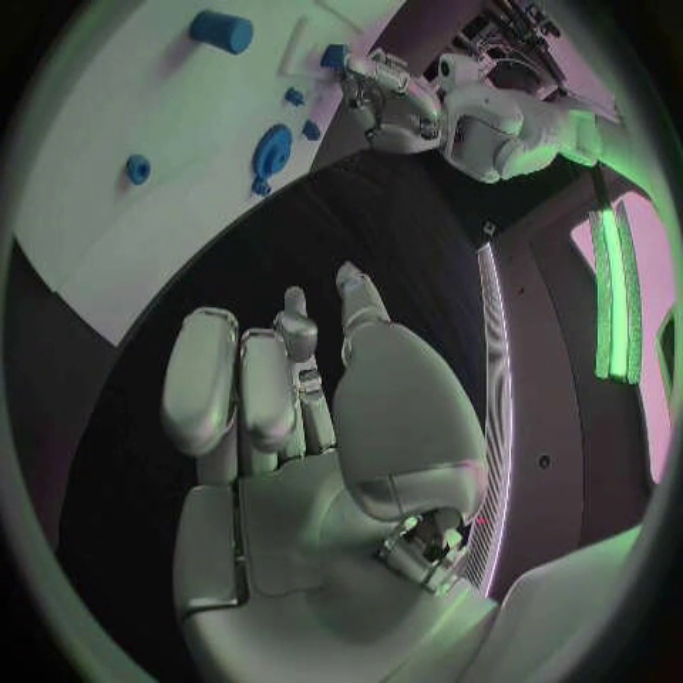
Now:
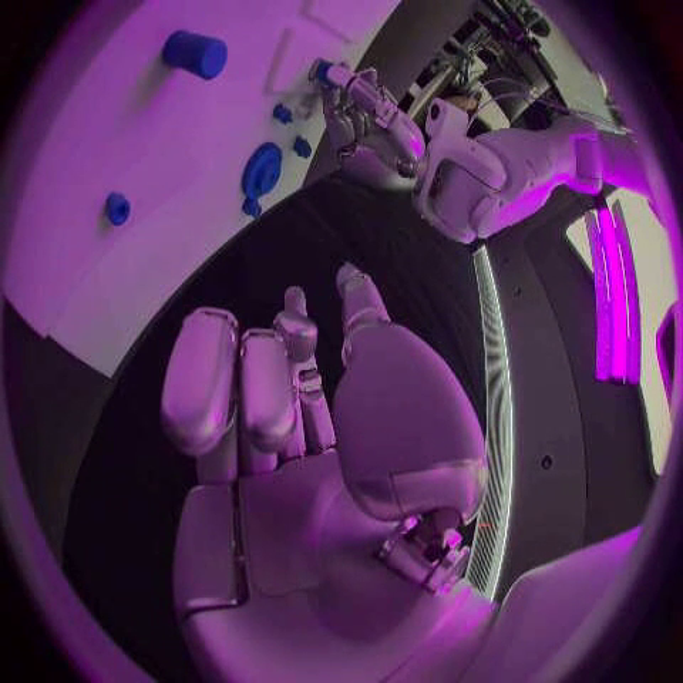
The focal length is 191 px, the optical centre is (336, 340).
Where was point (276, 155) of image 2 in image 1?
[287, 138]
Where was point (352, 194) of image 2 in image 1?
[358, 185]
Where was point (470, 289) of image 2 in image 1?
[473, 286]
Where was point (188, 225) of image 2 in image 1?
[200, 198]
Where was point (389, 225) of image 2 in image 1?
[394, 217]
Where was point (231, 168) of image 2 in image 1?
[244, 146]
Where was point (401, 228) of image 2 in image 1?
[407, 221]
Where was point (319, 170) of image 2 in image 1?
[327, 155]
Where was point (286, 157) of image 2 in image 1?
[296, 140]
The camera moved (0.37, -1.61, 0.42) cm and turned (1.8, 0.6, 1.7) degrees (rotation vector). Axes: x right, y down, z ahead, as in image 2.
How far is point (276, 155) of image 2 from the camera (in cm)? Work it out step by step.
Match in image 1: (287, 138)
Lens distortion: too large to triangulate
Estimated depth: about 17.5 cm
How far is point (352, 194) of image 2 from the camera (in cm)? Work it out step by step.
Match in image 1: (358, 185)
Lens distortion: too large to triangulate
Estimated depth: about 104.8 cm
